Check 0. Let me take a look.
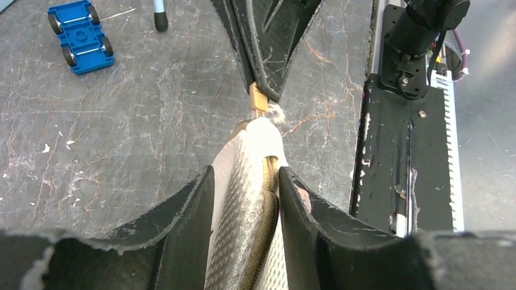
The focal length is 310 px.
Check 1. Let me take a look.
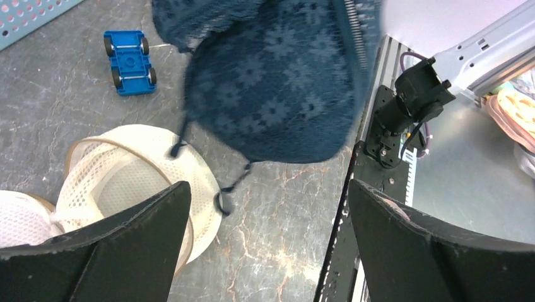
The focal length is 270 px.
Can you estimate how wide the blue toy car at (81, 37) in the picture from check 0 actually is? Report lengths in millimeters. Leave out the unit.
56
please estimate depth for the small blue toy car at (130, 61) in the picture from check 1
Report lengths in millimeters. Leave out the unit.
403
